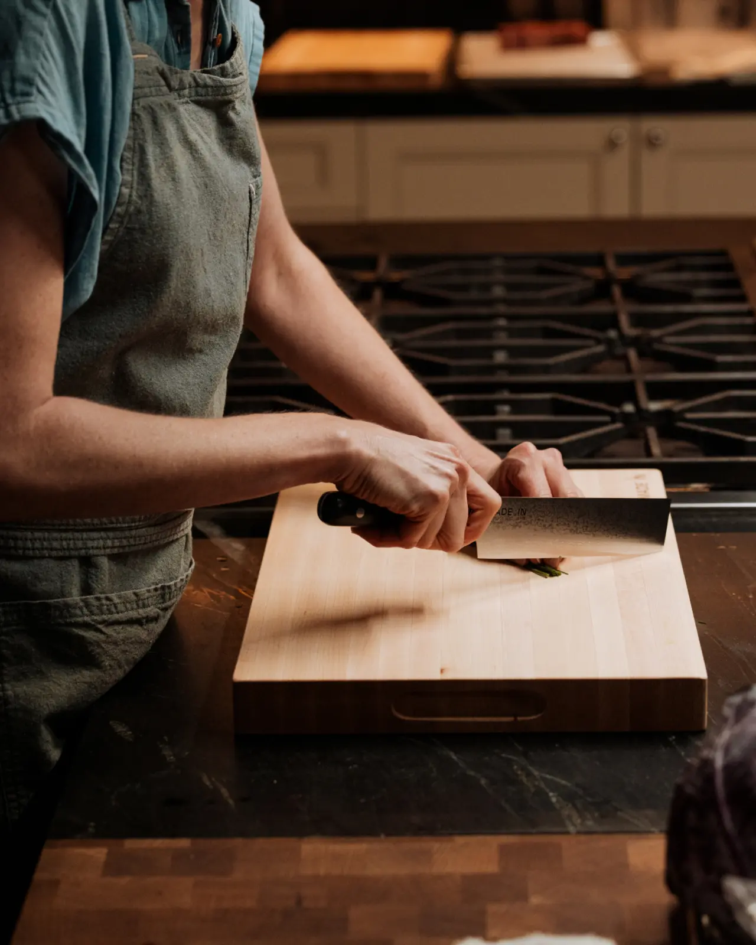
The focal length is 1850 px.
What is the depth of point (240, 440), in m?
1.48
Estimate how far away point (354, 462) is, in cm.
153.1
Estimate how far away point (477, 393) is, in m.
2.18
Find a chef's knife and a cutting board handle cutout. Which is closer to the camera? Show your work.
Chef's knife: at (533, 527), depth ≈ 166.0 cm
Cutting board handle cutout: at (469, 706), depth ≈ 150.3 cm
Depths: 150.3 < 166.0
Answer: cutting board handle cutout
